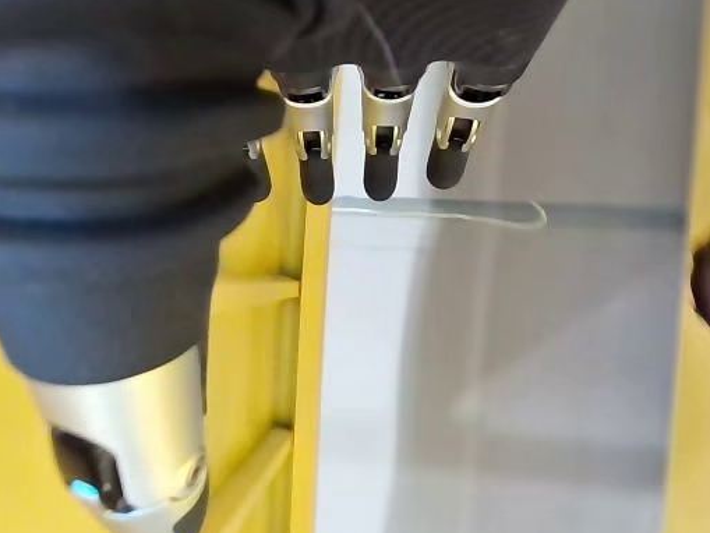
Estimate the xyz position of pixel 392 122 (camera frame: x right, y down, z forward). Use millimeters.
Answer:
(13, -51, 155)

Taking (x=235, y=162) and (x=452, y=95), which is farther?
(x=452, y=95)

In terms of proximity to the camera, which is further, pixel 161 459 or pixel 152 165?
pixel 161 459

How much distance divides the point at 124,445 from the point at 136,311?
2.8 centimetres

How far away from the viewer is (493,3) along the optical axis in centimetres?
7.0

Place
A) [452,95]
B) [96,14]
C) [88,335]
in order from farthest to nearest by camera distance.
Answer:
[452,95] > [88,335] > [96,14]

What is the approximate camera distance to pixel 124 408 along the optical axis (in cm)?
7.3

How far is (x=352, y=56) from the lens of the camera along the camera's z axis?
82mm

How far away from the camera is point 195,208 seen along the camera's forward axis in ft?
0.202

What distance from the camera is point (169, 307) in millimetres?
68

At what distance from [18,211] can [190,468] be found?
59mm

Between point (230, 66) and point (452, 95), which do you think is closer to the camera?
point (230, 66)

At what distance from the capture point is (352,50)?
8.0 cm

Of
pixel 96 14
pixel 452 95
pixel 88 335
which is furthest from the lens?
pixel 452 95

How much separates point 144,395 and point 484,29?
0.085 meters

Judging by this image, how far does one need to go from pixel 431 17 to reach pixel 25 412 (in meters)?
0.156

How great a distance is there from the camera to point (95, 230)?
56mm

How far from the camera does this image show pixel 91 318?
0.063m

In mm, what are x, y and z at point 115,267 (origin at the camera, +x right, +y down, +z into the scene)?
(-31, 0, 58)

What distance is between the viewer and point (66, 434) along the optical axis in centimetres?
7.5

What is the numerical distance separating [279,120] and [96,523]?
0.169 meters

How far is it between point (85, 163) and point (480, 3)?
0.203 ft

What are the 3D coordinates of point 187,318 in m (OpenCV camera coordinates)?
(-0.027, 0.009, 0.072)
